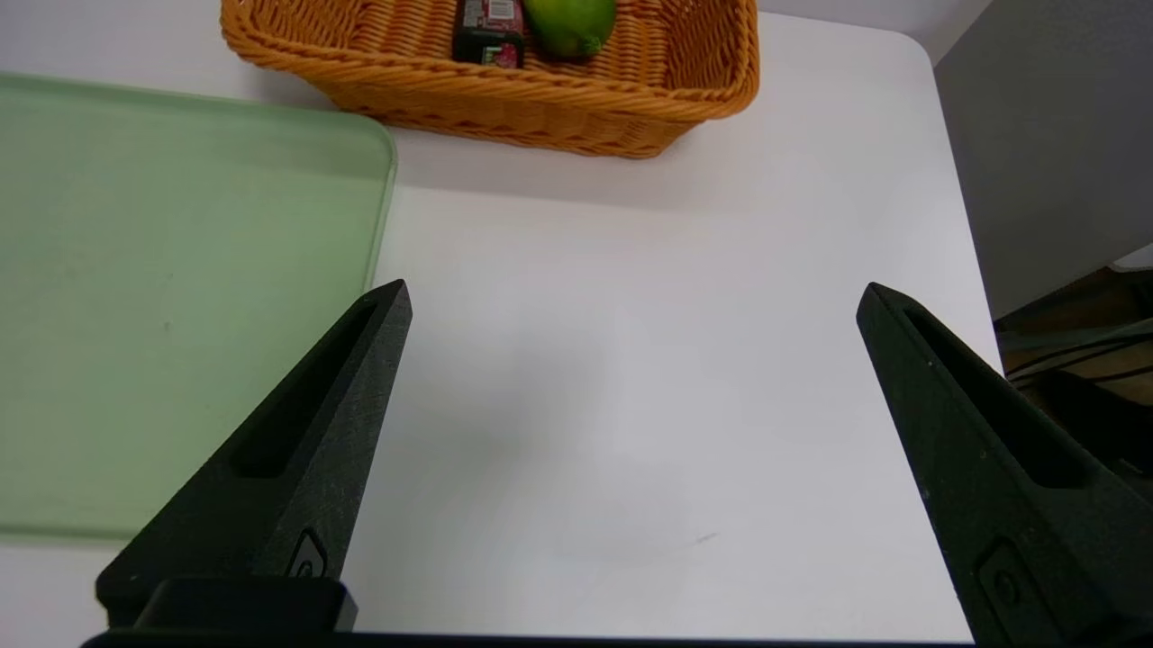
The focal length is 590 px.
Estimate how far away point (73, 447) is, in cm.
29.5
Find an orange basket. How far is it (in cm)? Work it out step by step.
Pixel: (422, 88)
Opposite edges: (305, 79), (758, 79)
Size in pixels = 758 - 305 = 453 px
Real size: about 25.5 cm
Depth = focal length * real size / size in pixels = 590 * 25.5 / 453 = 33.2 cm
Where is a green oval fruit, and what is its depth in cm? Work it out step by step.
Pixel: (574, 43)
Opposite edges: (533, 28), (612, 28)
Size in pixels = 612 - 533 = 79 px
Real size: about 5.3 cm
Depth = focal length * real size / size in pixels = 590 * 5.3 / 79 = 39.6 cm
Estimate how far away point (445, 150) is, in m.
0.395
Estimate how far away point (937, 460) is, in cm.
9.0
